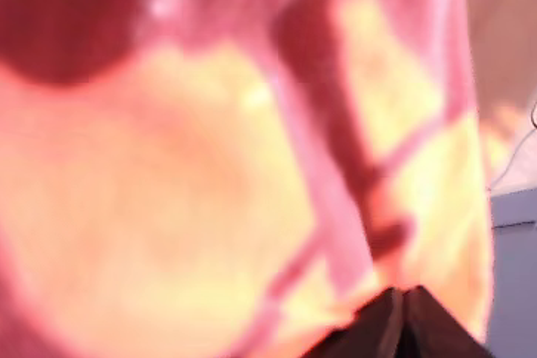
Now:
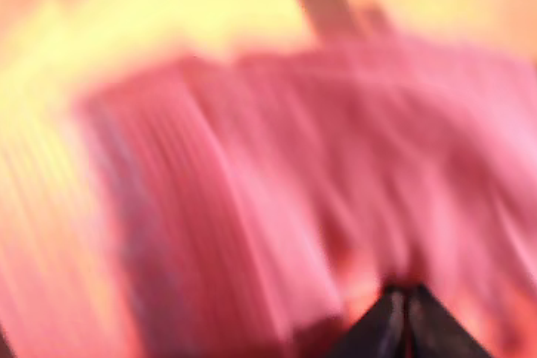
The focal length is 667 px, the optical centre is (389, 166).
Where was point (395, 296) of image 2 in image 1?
on the gripper
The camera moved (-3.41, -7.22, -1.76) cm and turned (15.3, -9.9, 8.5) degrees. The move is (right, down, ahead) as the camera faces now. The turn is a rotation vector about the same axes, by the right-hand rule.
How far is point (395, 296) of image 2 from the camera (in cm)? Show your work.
Same point in image 1: it moves with the camera, so can't triangulate
Estimated depth: about 12.5 cm
